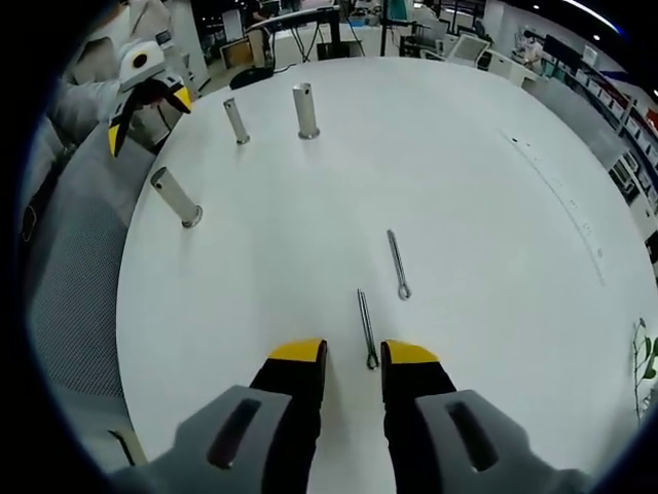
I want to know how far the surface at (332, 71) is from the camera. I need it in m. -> 0.367
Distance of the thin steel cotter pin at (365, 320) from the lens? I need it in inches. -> 5.2
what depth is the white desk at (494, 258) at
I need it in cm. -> 14.8
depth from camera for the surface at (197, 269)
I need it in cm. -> 15.4
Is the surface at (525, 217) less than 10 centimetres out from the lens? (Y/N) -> N
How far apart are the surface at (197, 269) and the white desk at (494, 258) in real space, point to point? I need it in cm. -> 24.6
